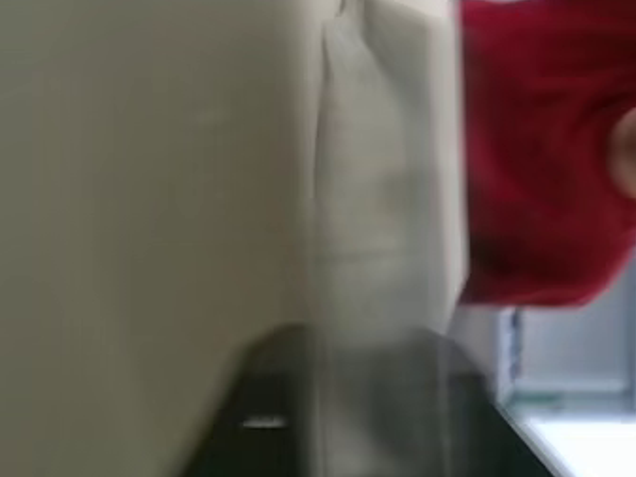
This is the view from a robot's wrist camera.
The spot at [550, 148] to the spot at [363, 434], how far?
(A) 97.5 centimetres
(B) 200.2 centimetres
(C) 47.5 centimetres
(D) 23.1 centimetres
A
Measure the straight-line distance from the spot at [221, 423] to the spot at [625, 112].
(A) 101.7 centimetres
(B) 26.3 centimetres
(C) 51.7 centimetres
A
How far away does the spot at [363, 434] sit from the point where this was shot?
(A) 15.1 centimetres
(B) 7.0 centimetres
B
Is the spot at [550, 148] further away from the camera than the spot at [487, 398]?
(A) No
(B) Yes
B
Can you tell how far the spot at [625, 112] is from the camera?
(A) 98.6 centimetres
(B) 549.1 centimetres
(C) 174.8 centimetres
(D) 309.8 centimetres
A
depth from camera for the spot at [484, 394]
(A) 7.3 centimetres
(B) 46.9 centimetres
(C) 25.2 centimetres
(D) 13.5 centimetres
A
